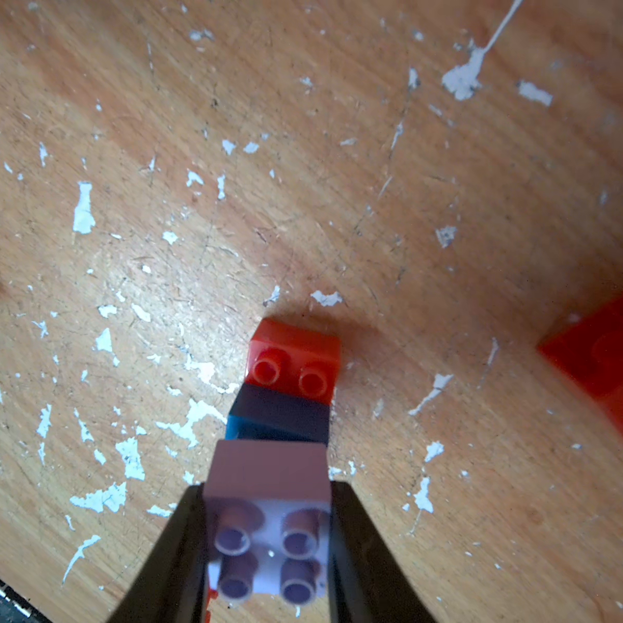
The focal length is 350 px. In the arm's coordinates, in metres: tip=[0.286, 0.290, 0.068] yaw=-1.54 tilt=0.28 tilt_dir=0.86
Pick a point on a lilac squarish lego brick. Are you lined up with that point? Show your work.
Lilac squarish lego brick: pixel (269, 539)
Where the gripper would land: (271, 503)
Gap right in the image ~ 0.001 m
Gap up in the image ~ -0.004 m
Image right, in the arm's axes = (cos(yaw), sin(yaw)) = (cos(-1.54), sin(-1.54)) = (0.031, -1.000)
Image up, in the arm's axes = (-sin(yaw), cos(yaw)) = (1.000, 0.031)
Move = gap right * image right + gap up * image up = 0.001 * (0.031, -1.000) + (-0.004) * (1.000, 0.031) = (-0.004, -0.001) m
Target = tip + move = (0.286, 0.290) + (-0.004, -0.001) = (0.282, 0.289) m
Length of the move = sqrt((-0.004)**2 + (-0.001)**2) = 0.004 m
Lined up (within 0.02 m)? 0.004 < 0.02, so yes
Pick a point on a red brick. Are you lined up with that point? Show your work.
Red brick: pixel (294, 359)
Where the gripper would land: (271, 503)
Gap right in the image ~ 0.000 m
Gap up in the image ~ 0.024 m
Image right, in the arm's axes = (cos(yaw), sin(yaw)) = (cos(-1.54), sin(-1.54)) = (0.031, -1.000)
Image up, in the arm's axes = (-sin(yaw), cos(yaw)) = (1.000, 0.031)
Move = gap right * image right + gap up * image up = 0.000 * (0.031, -1.000) + 0.024 * (1.000, 0.031) = (0.024, 0.001) m
Target = tip + move = (0.286, 0.290) + (0.024, 0.001) = (0.310, 0.291) m
Length of the move = sqrt(0.024**2 + 0.001**2) = 0.024 m
Lined up (within 0.02 m)? 0.024 >= 0.02, so no
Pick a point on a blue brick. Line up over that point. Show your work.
Blue brick: pixel (276, 418)
Where the gripper would land: (271, 503)
Gap right in the image ~ -0.003 m
Gap up in the image ~ 0.011 m
Image right, in the arm's axes = (cos(yaw), sin(yaw)) = (cos(-1.54), sin(-1.54)) = (0.031, -1.000)
Image up, in the arm's axes = (-sin(yaw), cos(yaw)) = (1.000, 0.031)
Move = gap right * image right + gap up * image up = -0.003 * (0.031, -1.000) + 0.011 * (1.000, 0.031) = (0.011, 0.003) m
Target = tip + move = (0.286, 0.290) + (0.011, 0.003) = (0.297, 0.293) m
Length of the move = sqrt(0.011**2 + 0.003**2) = 0.011 m
Lined up already (within 0.02 m)? 0.011 < 0.02, so yes
